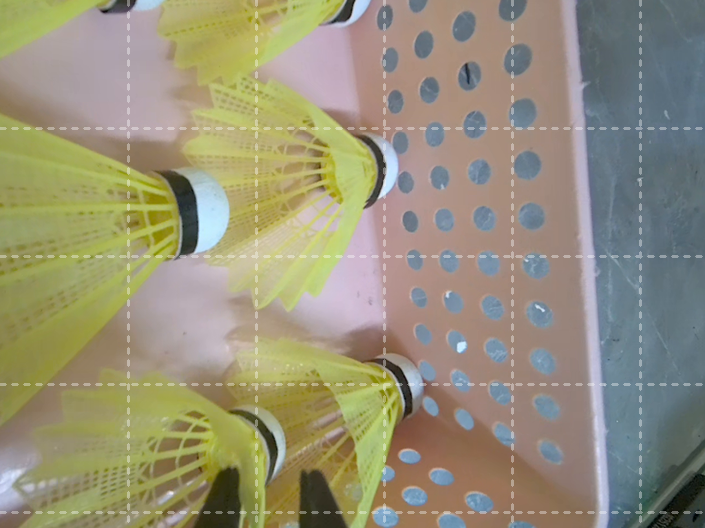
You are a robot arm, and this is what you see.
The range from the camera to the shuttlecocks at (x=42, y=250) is 0.081 m.
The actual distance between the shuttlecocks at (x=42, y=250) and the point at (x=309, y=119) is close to 0.089 m.
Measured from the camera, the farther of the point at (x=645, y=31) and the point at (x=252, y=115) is the point at (x=645, y=31).
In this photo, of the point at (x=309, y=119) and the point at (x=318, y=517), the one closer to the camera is the point at (x=318, y=517).
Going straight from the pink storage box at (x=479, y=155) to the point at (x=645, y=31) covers 0.300 m.
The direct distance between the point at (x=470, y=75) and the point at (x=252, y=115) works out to 0.073 m.
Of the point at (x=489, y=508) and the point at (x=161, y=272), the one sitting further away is the point at (x=489, y=508).
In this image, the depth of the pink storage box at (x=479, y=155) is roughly 0.156 m.
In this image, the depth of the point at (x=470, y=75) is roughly 0.152 m.
